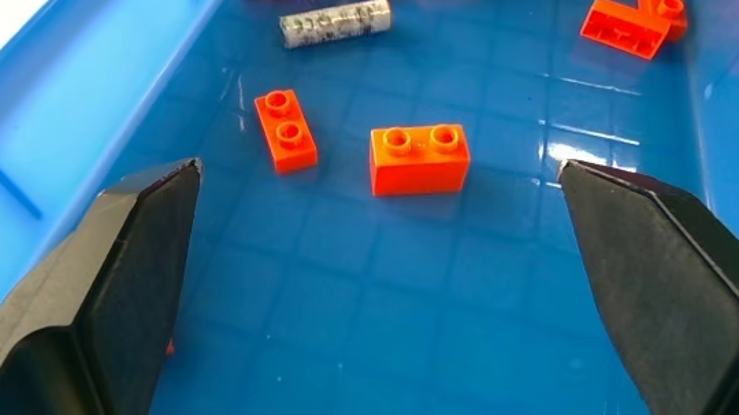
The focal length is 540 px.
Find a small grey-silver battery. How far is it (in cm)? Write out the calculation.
Location: (329, 25)
Opposite edges: (281, 33), (390, 13)
Size in the image = √((390 − 281)² + (33 − 13)²) = 111 px
Physical size ≈ 4.6 cm
Distance from the camera = focal length × physical size ÷ size in the image = 540 × 4.6 ÷ 111 = 22.4 cm
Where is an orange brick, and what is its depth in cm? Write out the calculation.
Location: (413, 159)
Opposite edges: (369, 162), (469, 157)
Size in the image = √((469 − 369)² + (162 − 157)²) = 100 px
Physical size ≈ 3.2 cm
Distance from the camera = focal length × physical size ÷ size in the image = 540 × 3.2 ÷ 100 = 17.3 cm
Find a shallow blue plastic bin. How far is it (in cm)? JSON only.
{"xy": [351, 321], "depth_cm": 15.9}
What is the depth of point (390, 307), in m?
0.16
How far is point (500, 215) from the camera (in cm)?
18.0
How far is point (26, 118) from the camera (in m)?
0.16
